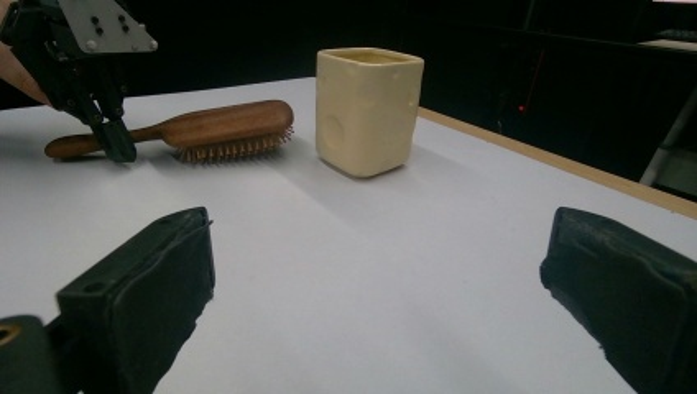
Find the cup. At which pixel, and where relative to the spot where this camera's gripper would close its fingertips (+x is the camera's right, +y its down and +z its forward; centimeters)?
(369,112), offset (1.0, -8.0, 20.0)

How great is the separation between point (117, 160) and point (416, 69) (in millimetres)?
293

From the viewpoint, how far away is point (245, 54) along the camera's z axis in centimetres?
75.9

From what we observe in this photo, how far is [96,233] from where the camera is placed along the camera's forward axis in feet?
0.840

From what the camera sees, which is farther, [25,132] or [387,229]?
[25,132]

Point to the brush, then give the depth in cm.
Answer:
(222, 123), 35.5 cm

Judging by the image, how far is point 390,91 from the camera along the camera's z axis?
1.023 feet

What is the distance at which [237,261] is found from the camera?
9.46 inches

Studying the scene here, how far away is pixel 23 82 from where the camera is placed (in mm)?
286

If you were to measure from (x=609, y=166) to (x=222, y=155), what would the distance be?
1.636 metres

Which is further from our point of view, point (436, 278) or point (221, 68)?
point (221, 68)

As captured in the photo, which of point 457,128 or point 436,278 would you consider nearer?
point 436,278

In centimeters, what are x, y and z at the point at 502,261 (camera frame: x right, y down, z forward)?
(11.1, 4.7, 25.6)

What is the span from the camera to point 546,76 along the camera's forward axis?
1.772 metres

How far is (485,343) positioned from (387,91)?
211mm

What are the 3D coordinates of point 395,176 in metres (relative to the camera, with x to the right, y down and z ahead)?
(0.048, -0.021, 0.364)

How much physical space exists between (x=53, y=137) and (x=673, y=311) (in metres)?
0.512

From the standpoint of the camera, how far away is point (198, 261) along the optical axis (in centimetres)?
8.1

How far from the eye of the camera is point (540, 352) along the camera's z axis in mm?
191
